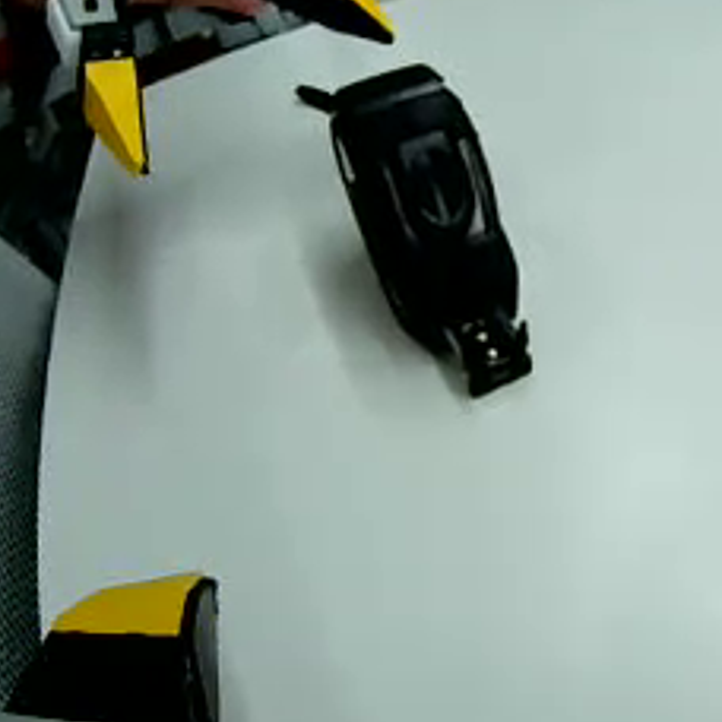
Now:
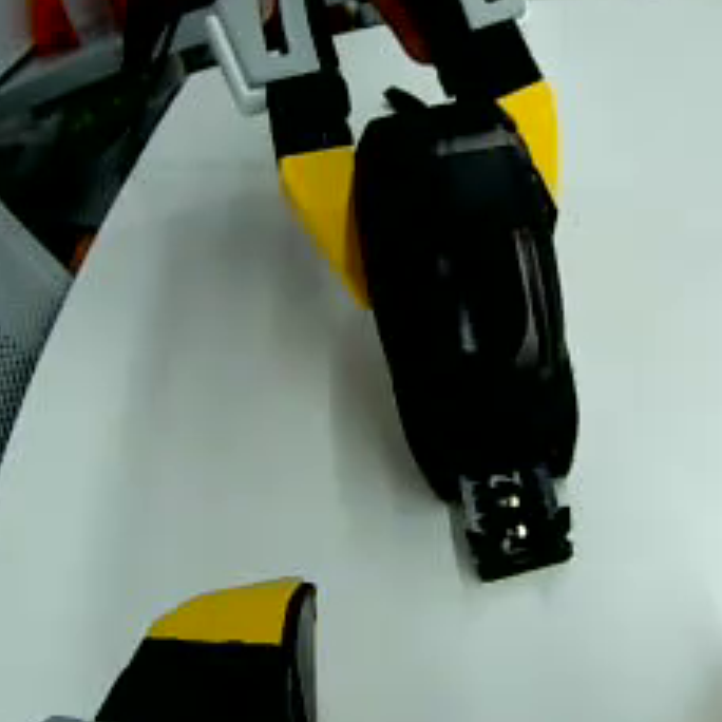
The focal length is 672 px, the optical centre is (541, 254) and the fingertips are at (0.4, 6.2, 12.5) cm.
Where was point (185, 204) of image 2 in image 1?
[144, 193]
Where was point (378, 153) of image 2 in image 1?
[337, 112]
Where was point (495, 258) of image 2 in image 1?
[448, 158]
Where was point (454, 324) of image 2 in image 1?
[431, 201]
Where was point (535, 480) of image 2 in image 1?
[496, 319]
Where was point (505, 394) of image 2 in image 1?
[472, 254]
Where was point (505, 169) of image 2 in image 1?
[445, 103]
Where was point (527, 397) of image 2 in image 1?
[481, 259]
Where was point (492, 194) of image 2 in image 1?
[439, 118]
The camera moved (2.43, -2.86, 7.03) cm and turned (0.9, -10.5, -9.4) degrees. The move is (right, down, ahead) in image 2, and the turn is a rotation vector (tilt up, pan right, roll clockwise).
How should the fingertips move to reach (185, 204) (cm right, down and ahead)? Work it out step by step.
Same point in image 1: (144, 193)
Lens distortion: too large to triangulate
Depth ≈ 30.4 cm
Right of the camera ≈ -17.9 cm
Down from the camera ≈ -2.5 cm
From the fingertips = (right, down, depth) - fingertips = (-17.9, -2.5, 30.4) - (0.4, 6.2, 12.5) = (-18.3, -8.7, 17.9) cm
Between the fingers? no
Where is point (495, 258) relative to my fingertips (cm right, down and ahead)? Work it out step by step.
Same point in image 1: (448, 158)
Lens distortion: small
Corrected for the turn = (448, 158) rotated by (-0.9, 10.5, 9.4) degrees = (587, 166)
Parallax in x = 587 - 495 = 92 px
Pixels from centre = 587 - 541 = 46 px
Depth = (focal length * move right - pixels from centre * move ahead) / parallax = (672 * 2.43 - 46 * 7.03) / 92 = (1632.96 - 323.38) / 92 = 1309.58 / 92 = 14.2 cm
Right of the camera = (x - centre x) * depth / focal length = (495 - 541) * 14.2 / 672 = -1.0 cm
Down from the camera = (y - centre y) * depth / focal length = (258 - 254) * 14.2 / 672 = 0.1 cm
From the fingertips = (right, down, depth) - fingertips = (-1.0, 0.1, 14.2) - (0.4, 6.2, 12.5) = (-1.4, -6.1, 1.7) cm
Between the fingers? no
